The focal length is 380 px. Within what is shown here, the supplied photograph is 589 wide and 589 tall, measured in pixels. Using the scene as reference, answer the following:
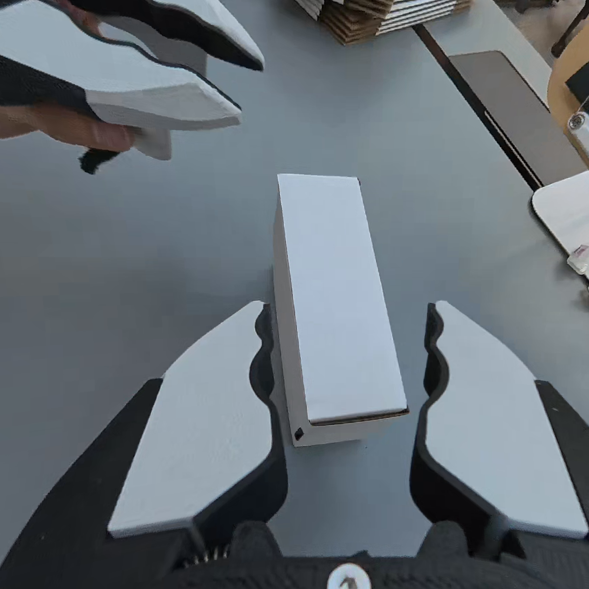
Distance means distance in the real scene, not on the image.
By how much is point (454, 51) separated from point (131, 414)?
23.77 inches

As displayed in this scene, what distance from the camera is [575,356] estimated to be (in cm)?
31.1

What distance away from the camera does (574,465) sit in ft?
0.200

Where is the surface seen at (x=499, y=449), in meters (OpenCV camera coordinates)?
(0.040, 0.030, 0.066)

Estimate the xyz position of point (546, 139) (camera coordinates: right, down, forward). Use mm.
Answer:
(319, -192, 446)

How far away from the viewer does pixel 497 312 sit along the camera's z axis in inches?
12.92

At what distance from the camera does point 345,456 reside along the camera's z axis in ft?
0.868

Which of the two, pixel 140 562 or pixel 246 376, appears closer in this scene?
pixel 140 562

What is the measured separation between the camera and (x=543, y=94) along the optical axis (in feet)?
1.593

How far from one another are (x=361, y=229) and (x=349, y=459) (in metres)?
0.165

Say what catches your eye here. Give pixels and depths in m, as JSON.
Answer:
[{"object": "closed box", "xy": [332, 305], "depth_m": 0.204}]

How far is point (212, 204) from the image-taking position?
36.0 cm

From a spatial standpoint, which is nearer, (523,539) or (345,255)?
(523,539)

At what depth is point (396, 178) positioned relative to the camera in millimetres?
394

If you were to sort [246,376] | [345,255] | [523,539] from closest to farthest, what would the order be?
[523,539], [246,376], [345,255]

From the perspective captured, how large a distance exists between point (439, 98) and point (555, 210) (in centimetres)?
19.6

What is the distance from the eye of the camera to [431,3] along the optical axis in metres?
0.512

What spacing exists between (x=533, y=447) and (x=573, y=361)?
325 millimetres
